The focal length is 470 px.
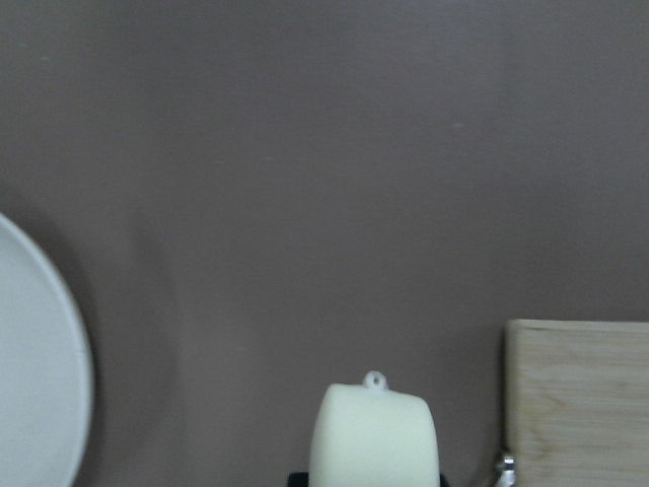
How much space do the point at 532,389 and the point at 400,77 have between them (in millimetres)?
160

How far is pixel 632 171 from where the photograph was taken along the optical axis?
0.223 meters

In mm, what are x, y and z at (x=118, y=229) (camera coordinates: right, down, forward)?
(-110, -6, 250)

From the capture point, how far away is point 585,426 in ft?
0.679

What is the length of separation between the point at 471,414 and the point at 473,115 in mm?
147

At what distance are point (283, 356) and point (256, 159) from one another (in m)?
0.103

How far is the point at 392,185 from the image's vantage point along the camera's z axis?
9.25 inches

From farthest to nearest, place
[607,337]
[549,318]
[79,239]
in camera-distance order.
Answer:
1. [79,239]
2. [549,318]
3. [607,337]

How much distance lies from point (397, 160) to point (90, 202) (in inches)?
6.43

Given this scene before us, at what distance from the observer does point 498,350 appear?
22.9 cm

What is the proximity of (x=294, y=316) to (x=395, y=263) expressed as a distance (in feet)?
0.192

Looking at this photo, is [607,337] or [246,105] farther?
[246,105]

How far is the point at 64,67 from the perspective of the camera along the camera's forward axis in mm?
251

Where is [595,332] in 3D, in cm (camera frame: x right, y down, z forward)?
(11.9, 4.0, 20.7)

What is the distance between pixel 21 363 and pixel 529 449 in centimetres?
26.0

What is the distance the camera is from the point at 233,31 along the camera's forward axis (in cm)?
24.2

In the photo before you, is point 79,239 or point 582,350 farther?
point 79,239

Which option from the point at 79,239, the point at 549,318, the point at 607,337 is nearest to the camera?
the point at 607,337

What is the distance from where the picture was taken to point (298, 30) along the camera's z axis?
0.238 meters

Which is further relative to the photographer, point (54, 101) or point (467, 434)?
point (54, 101)

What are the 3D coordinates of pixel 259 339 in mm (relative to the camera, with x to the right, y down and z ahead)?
(-35, 51, 243)

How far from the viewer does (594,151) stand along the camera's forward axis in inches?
8.83

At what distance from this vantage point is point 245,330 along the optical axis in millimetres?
244
